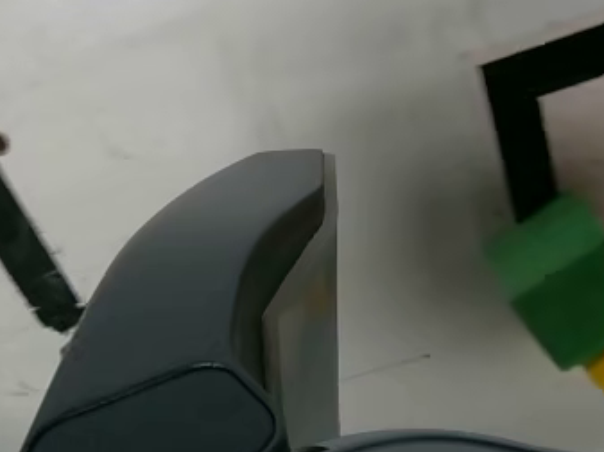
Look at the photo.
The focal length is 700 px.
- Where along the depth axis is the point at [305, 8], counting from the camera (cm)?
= 23.3
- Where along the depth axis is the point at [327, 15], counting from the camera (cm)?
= 23.5
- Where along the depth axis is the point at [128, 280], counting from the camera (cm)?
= 9.0
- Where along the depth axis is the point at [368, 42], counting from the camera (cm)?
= 23.9
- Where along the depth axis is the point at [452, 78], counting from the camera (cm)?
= 24.5
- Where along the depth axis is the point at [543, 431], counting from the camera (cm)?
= 31.5
